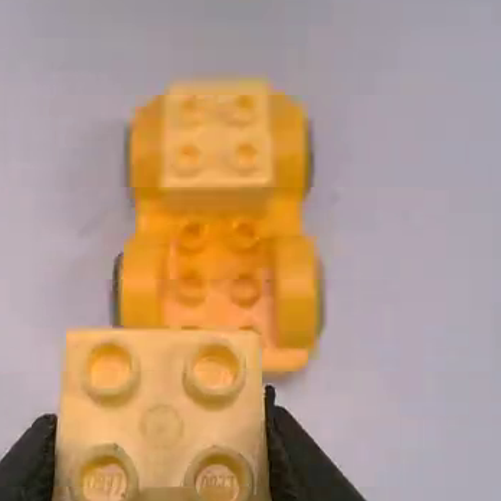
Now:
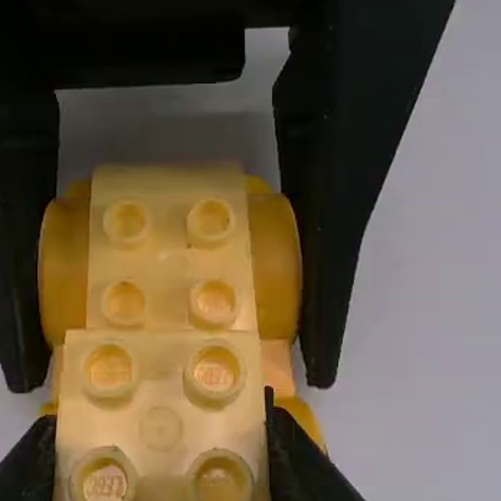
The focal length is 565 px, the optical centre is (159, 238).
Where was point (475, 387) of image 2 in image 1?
[499, 239]
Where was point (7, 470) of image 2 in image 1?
on the gripper
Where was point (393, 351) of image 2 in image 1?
[435, 216]
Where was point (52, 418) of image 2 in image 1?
on the gripper
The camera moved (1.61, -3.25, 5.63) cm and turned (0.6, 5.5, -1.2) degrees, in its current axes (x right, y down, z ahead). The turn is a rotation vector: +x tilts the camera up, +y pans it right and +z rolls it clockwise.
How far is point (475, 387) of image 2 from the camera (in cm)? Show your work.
Same point in image 1: (499, 239)
Lens distortion: small
With the camera's turn undone = (499, 239) rotated by (-0.6, -5.5, 1.2) degrees = (429, 251)
Shift in y = 251 − 387 = -136 px
Pixels from centre = 251 − 238 = 13 px
Depth = (focal length × move down − pixels from centre × move ahead) / shift = (565 × (-3.25) − 13 × 5.63) / (-136) = (-1836.25 − 73.19) / (-136) = -1909.44 / (-136) = 14.0 cm
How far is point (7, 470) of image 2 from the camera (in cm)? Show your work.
Same point in image 1: it moves with the camera, so can't triangulate
Estimated depth ≈ 7.2 cm
